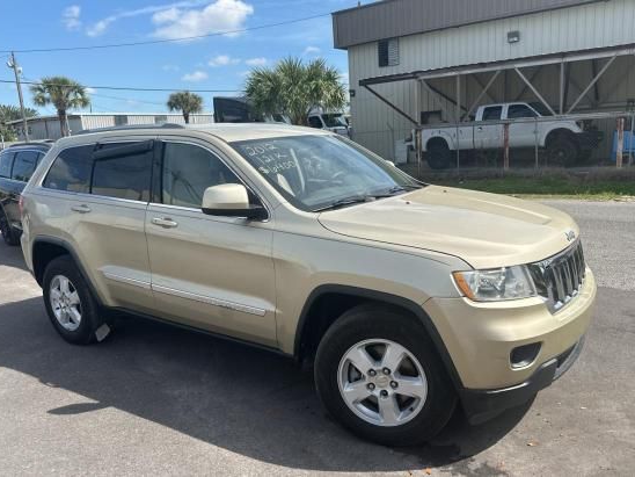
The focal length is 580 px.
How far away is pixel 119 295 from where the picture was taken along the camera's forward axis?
179 inches

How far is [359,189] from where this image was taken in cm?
400

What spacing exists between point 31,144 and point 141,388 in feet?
23.1

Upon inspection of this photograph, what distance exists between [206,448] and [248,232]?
1267 millimetres

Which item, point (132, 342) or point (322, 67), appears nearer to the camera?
point (132, 342)

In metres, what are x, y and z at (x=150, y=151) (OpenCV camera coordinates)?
(-1.24, -0.65, 4.38)

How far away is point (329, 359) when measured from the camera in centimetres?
327

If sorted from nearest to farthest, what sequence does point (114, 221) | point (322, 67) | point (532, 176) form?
1. point (114, 221)
2. point (532, 176)
3. point (322, 67)

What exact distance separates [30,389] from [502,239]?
347cm

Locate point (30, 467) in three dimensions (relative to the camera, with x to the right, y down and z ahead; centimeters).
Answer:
(-158, 126, 327)

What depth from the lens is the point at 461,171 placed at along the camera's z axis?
17262 mm

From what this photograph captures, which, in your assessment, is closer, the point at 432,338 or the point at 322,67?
the point at 432,338

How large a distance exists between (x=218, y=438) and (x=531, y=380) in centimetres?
180

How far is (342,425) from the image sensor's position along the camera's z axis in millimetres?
3360

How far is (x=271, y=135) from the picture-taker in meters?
4.23

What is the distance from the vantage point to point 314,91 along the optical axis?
23238 mm

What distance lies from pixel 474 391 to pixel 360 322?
678 millimetres

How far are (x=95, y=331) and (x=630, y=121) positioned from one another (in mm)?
13909

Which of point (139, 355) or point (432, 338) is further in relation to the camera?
point (139, 355)

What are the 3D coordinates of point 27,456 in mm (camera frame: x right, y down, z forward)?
(-1647, 1237, 3372)

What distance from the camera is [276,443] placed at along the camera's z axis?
334 cm

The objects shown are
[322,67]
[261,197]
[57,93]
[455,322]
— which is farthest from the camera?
[57,93]

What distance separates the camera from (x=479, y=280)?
2.81 meters
